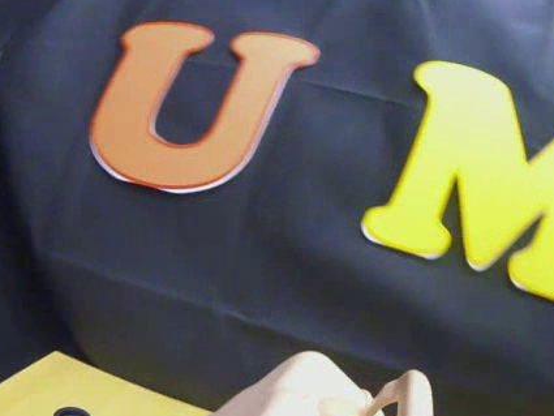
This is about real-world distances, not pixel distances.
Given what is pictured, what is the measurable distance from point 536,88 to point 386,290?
36.3 cm

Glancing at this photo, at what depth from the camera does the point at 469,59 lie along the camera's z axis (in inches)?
18.20

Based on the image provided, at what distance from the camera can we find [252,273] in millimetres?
511

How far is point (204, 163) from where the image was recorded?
1.724 ft

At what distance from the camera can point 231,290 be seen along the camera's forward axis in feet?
1.695

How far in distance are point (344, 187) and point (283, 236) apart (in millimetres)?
100

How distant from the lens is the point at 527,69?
0.447 meters

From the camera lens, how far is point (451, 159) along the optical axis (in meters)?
0.461

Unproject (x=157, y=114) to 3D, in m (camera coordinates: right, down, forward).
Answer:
(-0.167, -0.150, 0.540)

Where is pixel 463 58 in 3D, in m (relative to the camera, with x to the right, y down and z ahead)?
(0.217, -0.232, 0.464)

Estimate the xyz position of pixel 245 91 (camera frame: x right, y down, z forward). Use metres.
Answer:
(-0.047, -0.170, 0.516)

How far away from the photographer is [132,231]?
1.789ft

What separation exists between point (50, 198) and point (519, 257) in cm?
66.6

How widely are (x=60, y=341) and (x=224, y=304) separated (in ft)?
1.032

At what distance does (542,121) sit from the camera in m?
0.442

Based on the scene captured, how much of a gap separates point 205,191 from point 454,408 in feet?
1.554

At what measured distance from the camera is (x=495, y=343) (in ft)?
1.471

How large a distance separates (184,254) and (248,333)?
14.3cm
